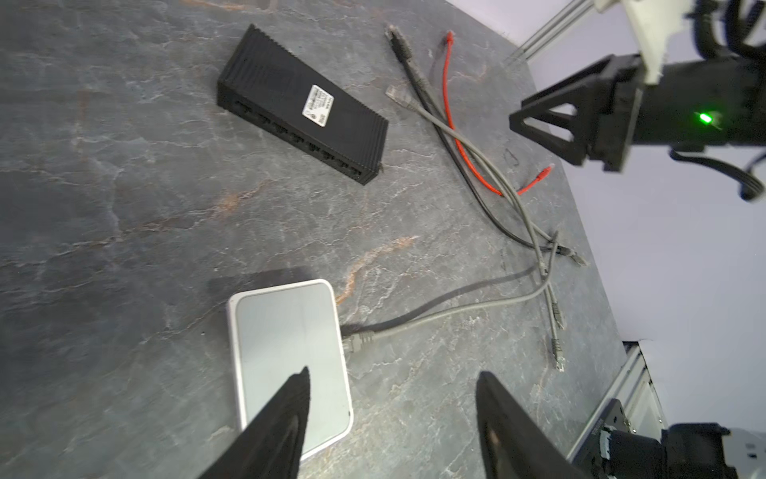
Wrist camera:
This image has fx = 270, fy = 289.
Q: Align with the black switch at (x=269, y=83): left or right?
A: left
Q: Looking at the image, how far left or right of the fingertips is the white switch at (x=286, y=352)? A rough figure will do.
A: 7 centimetres left
Q: How much more forward travel do the fingers need to be level with the white switch at (x=286, y=352)? A rough figure will do.
A: around 7 centimetres
Q: What is the up/down distance the TCP must travel in the tool frame to align with the black switch at (x=269, y=83)? A rough figure will do.
A: 9 centimetres up
Q: How far must the jaws travel forward to reach the level of the grey plug at (x=356, y=340)? A rough figure will do.
A: around 10 centimetres
Q: In this picture, the grey plug at (x=356, y=340) is left of the gripper or right?
A: left
